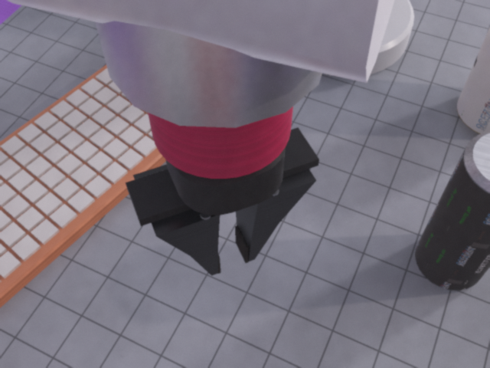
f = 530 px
Question: I'd like the distance from the camera to point [125, 54].
Answer: 163 millimeters

Question: What's the straight distance from point [129, 128] over to point [456, 225]?
Answer: 296 millimeters

Question: Quick sanity check: point [11, 340] more than 300 millimeters out from the camera? Write 1 for yes and 0 for no.
Answer: 1

Question: How far away does point [397, 31] sit from the point where this was shot?
Answer: 534 millimeters

Question: Checking: how far is point [456, 225] from my camera right now?
Answer: 350 millimeters

Question: Depth-wise, which is further back, point [41, 167] or point [171, 155]?
Answer: point [41, 167]

